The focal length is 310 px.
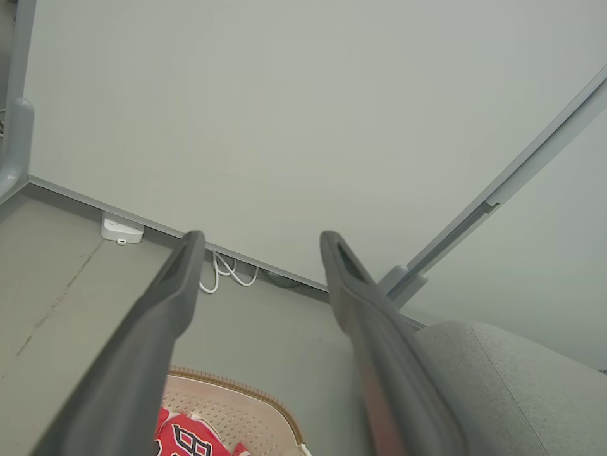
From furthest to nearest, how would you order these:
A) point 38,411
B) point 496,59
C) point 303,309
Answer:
point 303,309 > point 496,59 > point 38,411

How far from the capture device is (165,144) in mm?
608

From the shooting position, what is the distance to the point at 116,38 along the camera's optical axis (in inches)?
19.26

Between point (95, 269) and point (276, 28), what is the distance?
1.986 ft

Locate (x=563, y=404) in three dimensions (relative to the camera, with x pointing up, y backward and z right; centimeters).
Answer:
(-27.4, -50.1, 40.3)

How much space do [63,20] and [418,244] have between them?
2.963ft

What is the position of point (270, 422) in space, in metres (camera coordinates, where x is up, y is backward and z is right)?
(-0.300, -0.476, -0.051)

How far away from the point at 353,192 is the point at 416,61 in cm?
28.8

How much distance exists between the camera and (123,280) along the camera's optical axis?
0.645m

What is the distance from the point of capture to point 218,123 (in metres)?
0.599

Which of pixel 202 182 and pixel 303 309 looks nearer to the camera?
pixel 202 182

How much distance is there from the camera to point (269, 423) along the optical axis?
0.477 metres

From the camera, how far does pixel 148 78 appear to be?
0.533m

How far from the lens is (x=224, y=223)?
74.0cm

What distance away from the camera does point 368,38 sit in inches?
21.53

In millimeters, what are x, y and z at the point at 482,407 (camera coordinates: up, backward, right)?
(-275, -496, 275)

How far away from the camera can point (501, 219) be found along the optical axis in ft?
2.710

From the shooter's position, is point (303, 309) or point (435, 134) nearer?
point (435, 134)

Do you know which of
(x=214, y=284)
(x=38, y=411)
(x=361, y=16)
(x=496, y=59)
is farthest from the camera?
(x=214, y=284)

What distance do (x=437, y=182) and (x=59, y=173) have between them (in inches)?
33.72

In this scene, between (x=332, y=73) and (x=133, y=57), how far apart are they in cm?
36.4

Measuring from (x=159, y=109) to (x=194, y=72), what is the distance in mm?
101

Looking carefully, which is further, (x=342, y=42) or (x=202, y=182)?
(x=202, y=182)
